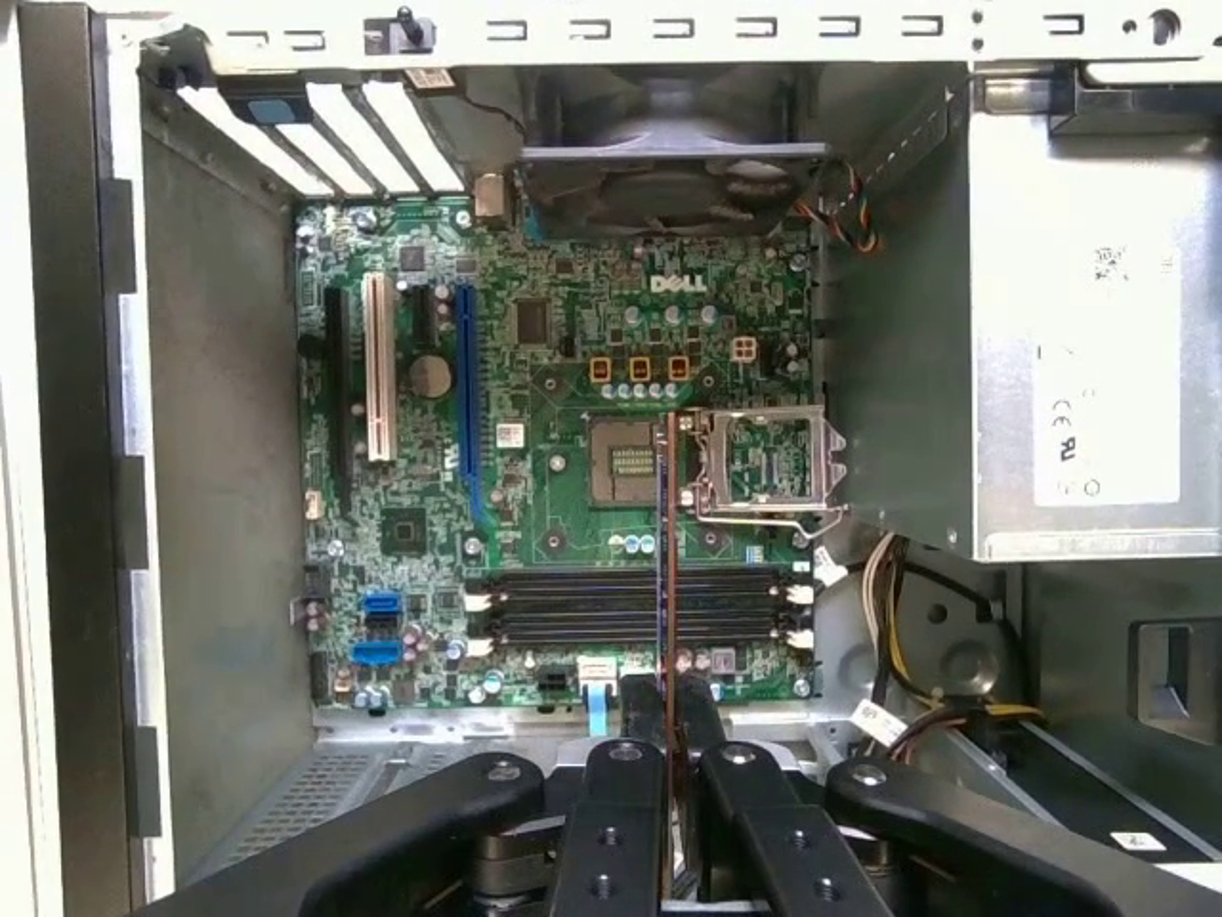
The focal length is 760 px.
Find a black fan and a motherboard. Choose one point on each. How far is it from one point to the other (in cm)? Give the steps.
Black fan: pixel (646, 151), depth ≈ 21.5 cm
Motherboard: pixel (493, 373), depth ≈ 36.0 cm
Gap across the image ≈ 8.0 cm
Depth gap = 36.0 − 21.5 = 14.5 cm
Distance = √(gap across the image² + depth gap²) = √(8.0² + 14.5²) = 16.6 cm
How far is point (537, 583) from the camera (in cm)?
35.9
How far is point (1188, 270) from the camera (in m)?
0.216
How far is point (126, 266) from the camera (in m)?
0.206
